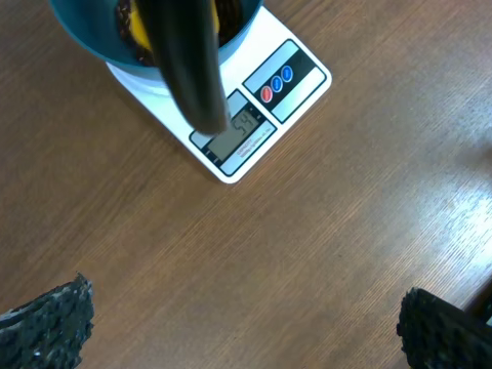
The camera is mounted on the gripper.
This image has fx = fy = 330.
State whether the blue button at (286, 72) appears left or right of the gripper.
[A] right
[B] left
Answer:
[A] right
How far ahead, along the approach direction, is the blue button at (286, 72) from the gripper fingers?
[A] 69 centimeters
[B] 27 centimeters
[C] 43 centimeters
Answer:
[B] 27 centimeters
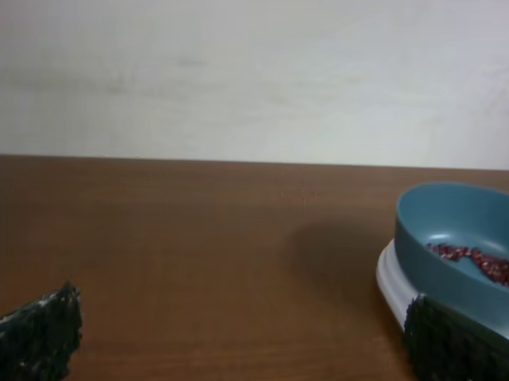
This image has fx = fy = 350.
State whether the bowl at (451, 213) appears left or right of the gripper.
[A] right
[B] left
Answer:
[A] right
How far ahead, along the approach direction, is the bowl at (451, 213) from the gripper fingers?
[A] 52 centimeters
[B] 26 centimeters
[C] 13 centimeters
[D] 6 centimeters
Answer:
[B] 26 centimeters
